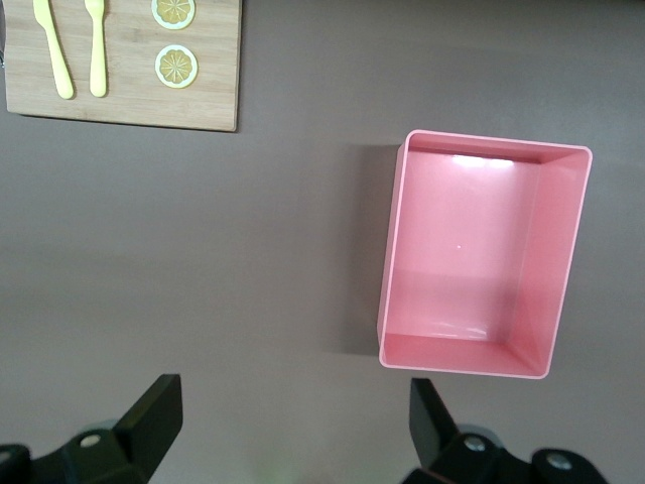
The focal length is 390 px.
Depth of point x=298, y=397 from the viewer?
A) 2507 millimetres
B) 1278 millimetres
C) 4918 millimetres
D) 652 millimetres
D)
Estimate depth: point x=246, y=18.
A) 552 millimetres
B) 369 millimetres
A)
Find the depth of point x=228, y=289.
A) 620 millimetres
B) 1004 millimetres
A)
